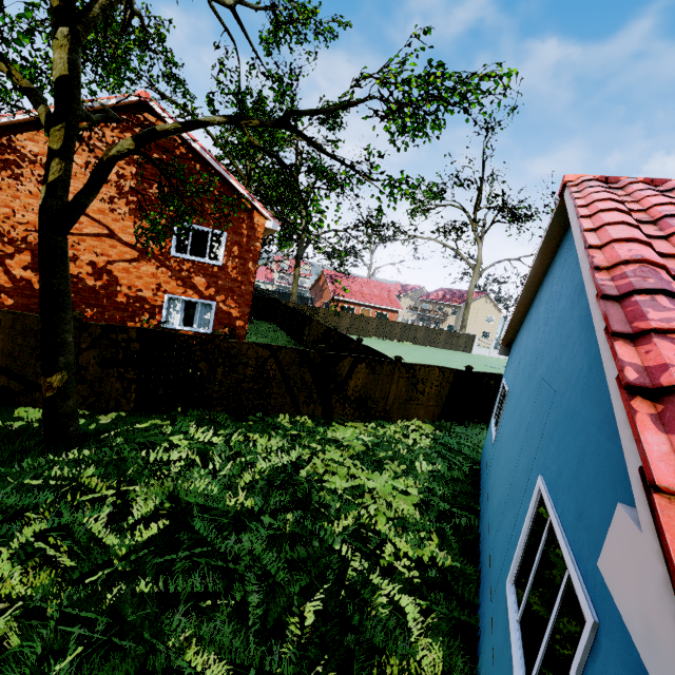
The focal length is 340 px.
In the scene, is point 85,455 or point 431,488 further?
point 431,488

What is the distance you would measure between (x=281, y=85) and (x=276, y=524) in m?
14.1

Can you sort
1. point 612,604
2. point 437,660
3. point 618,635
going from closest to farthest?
point 618,635 < point 612,604 < point 437,660

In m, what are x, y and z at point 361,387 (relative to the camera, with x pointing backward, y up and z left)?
(-12.01, -1.78, -0.84)

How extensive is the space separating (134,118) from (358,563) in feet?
51.9

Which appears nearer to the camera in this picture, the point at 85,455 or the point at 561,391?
the point at 561,391

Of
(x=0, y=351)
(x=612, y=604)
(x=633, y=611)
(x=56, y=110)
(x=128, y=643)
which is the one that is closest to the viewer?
(x=633, y=611)

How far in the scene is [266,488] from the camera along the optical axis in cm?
736

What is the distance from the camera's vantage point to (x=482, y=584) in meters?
5.41

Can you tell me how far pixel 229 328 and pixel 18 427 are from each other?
8235 mm

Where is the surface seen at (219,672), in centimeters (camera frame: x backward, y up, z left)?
(-369, -366, 129)

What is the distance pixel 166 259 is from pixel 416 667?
568 inches

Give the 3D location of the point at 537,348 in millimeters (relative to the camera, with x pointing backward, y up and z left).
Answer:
(-6035, -198, -3574)

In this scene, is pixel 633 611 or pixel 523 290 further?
pixel 523 290

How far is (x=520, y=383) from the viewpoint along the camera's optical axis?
6.90 meters

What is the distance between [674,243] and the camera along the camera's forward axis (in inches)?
117

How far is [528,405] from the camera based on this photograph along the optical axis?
18.0 feet

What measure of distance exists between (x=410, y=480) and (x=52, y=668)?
289 inches

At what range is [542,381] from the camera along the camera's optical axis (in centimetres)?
495

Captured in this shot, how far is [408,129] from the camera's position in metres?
8.38

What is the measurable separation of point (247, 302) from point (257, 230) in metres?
3.19

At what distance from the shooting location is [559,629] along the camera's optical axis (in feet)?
8.03

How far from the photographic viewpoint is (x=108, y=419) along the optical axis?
8734 mm
